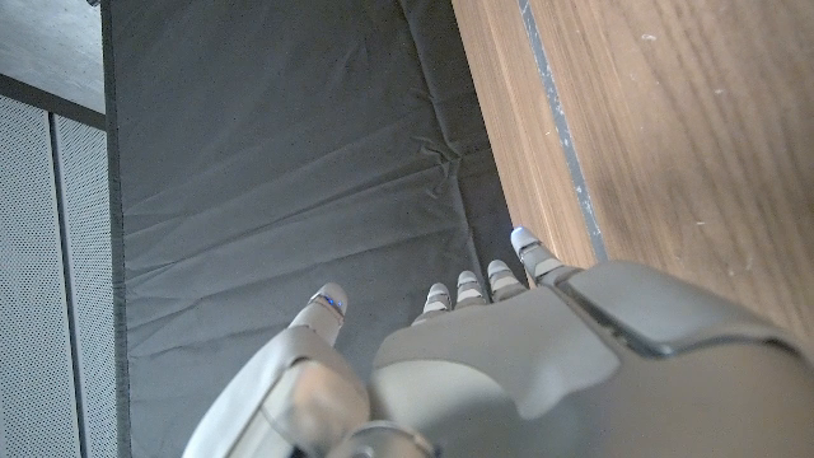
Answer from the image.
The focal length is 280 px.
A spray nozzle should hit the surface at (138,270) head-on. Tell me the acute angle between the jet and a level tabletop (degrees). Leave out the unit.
0
